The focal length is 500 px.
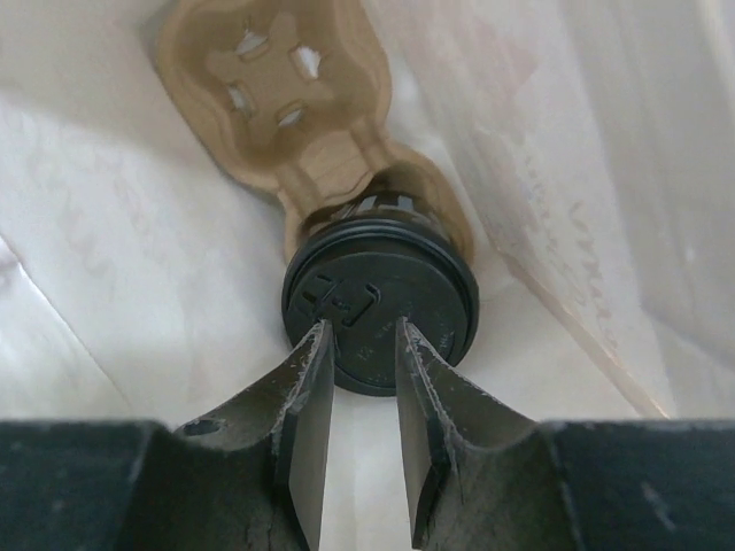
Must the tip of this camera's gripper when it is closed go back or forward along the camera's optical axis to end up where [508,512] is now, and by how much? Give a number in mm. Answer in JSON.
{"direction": "back", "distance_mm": 104}

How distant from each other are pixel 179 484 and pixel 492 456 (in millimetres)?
26

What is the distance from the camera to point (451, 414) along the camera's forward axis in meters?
0.080

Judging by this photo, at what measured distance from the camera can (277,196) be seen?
0.981 ft

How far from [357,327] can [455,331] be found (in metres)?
0.047

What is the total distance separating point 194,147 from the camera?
0.959 ft

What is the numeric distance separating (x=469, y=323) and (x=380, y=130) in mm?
124

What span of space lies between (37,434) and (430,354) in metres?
0.089

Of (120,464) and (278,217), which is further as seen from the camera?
(278,217)

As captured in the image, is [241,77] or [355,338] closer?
[355,338]

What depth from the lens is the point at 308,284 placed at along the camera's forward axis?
0.234m

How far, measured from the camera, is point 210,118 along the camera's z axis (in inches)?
11.00

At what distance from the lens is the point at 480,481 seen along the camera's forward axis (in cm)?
4.7

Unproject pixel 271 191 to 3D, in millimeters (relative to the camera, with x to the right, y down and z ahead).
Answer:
(-57, -50, 298)

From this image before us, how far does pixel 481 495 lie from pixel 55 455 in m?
0.039

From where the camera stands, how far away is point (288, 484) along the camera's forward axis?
0.069m

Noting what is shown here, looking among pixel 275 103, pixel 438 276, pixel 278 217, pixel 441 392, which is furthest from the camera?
pixel 278 217

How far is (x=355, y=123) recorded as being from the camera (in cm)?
29.1

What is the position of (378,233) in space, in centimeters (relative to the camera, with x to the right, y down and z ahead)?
(0.5, -1.9, 23.2)

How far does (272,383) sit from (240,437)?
29 millimetres

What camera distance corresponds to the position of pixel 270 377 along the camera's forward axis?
0.099 metres

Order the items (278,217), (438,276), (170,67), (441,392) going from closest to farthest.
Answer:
(441,392)
(438,276)
(170,67)
(278,217)

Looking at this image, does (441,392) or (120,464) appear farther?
(441,392)

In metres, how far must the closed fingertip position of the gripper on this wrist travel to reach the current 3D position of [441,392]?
0.060

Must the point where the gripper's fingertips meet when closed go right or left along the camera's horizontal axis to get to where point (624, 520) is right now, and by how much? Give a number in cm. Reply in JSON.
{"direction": "right", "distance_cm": 1.6}

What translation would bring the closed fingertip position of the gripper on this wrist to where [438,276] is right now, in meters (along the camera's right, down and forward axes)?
(0.034, -0.017, 0.080)

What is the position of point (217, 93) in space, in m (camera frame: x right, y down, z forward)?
(-0.084, -0.102, 0.278)
